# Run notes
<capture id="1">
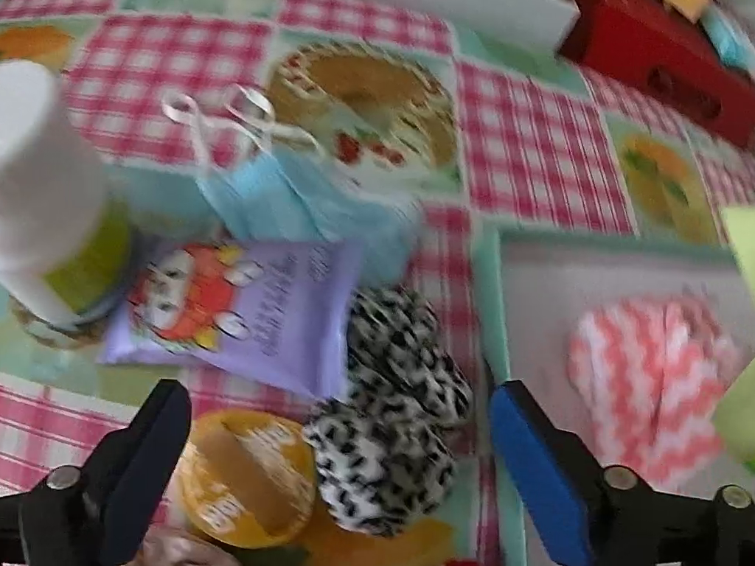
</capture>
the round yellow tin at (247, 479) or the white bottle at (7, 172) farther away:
The round yellow tin
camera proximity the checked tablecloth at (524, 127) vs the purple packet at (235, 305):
The purple packet
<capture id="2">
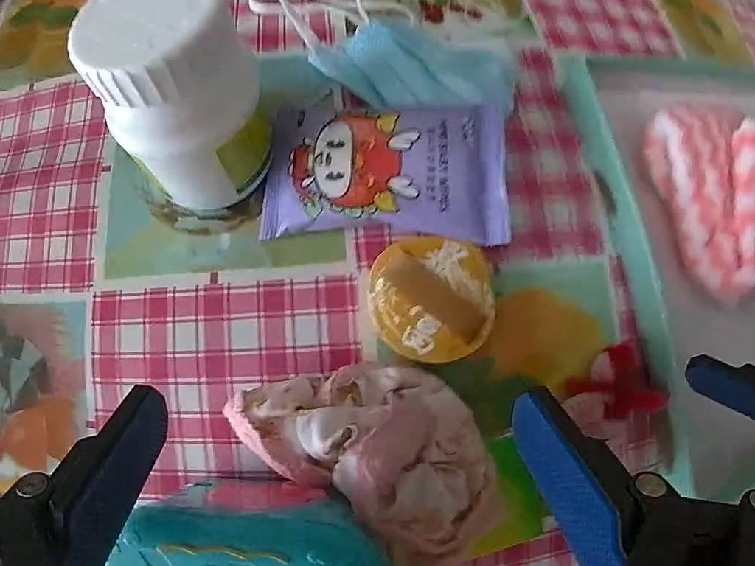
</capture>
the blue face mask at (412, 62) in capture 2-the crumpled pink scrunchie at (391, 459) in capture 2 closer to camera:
The crumpled pink scrunchie
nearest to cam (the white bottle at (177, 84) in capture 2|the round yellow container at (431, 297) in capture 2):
The white bottle
